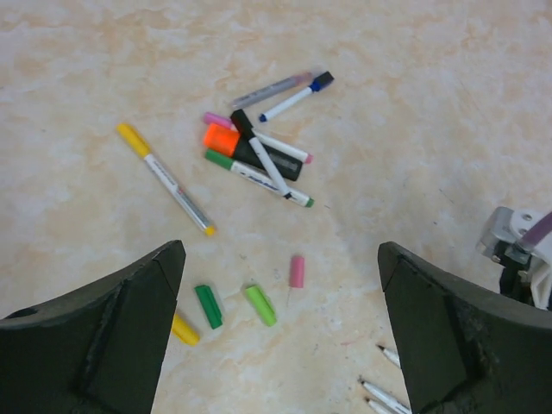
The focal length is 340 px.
Q: What direction, left or right, puts the gripper in line with the yellow pen cap at <131, 135>?
A: Left
Q: Moving forward 4 centimetres along where it's aimed, does the hand stay short of the pink cap at <297, 260>?
A: Yes
Q: Is the white pen at <376, 392> within a radius of 10 centimetres around the gripper fingertips?
A: No
Q: Please tell me the depth of the yellow pen cap at <131, 135> as seen from the camera. Write numbers in words.
A: Thirty-three centimetres
